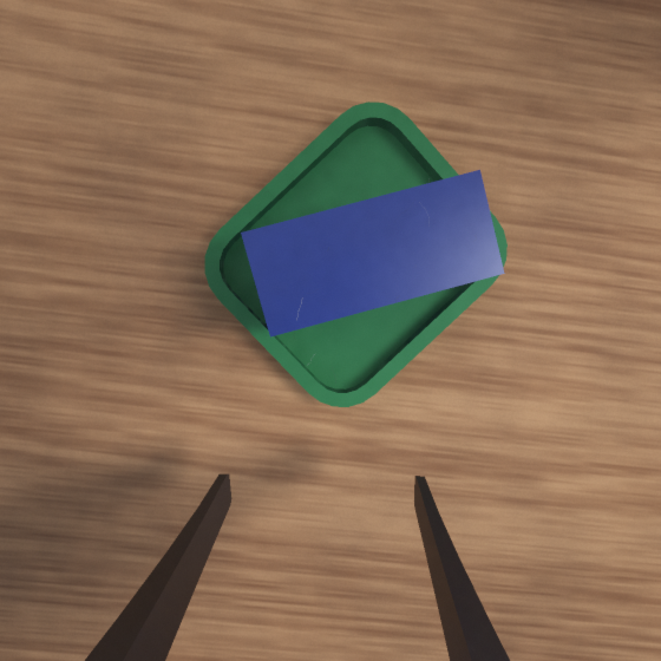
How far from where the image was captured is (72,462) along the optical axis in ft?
0.532

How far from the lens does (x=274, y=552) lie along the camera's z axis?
0.168 m

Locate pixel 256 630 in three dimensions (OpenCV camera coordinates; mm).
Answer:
(-33, 136, 170)

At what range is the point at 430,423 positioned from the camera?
16.8 centimetres

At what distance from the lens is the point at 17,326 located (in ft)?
0.517

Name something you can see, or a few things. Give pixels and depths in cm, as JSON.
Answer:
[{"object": "block", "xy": [373, 253], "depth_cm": 11.1}, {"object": "tray", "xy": [326, 181], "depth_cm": 15.6}]

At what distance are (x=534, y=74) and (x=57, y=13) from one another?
7.76 inches

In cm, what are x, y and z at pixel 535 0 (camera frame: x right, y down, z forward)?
(8.6, -13.9, 15.8)

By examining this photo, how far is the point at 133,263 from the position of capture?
158 millimetres

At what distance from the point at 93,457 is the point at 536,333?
0.659 feet

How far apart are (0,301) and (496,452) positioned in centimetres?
22.3

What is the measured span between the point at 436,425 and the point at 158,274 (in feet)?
0.449

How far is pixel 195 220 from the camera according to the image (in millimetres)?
158

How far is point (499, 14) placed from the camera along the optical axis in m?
0.158

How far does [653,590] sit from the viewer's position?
0.177 metres
